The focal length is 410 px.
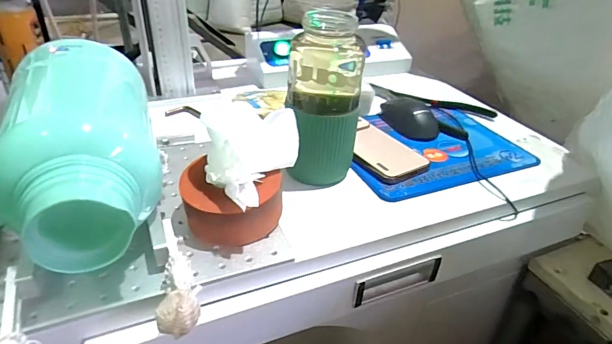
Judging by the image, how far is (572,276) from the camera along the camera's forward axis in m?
0.538

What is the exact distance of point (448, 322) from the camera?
0.593 m

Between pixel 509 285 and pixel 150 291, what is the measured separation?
499mm

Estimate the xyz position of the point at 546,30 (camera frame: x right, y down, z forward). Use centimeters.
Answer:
(40.1, -23.6, 68.2)

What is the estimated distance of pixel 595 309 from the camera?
499 mm

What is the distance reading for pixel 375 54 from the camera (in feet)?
2.675

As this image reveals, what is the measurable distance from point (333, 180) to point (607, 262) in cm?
37.1

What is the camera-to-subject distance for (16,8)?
21.31 inches

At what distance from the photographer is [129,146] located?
0.355 meters

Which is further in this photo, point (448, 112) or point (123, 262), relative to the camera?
point (448, 112)

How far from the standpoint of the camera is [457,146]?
0.590 m

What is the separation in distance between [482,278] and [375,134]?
0.805 ft

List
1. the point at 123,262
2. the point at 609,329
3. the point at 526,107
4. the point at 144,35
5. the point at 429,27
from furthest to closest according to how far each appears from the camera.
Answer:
the point at 429,27
the point at 526,107
the point at 144,35
the point at 609,329
the point at 123,262

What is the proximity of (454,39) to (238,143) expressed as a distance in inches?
34.71

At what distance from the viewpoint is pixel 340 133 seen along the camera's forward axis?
19.32 inches

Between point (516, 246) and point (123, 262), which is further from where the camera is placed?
point (516, 246)

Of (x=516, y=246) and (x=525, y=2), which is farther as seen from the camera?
(x=525, y=2)

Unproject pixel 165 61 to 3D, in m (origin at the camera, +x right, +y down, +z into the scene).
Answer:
(-0.224, -0.176, 0.653)

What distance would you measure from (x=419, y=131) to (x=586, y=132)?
0.756ft

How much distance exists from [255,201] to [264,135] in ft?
0.245

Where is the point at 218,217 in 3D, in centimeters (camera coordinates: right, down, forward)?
(-8.3, 4.3, 38.9)

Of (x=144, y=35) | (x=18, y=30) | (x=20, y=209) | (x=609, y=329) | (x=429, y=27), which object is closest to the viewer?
(x=20, y=209)

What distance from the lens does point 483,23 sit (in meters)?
0.736
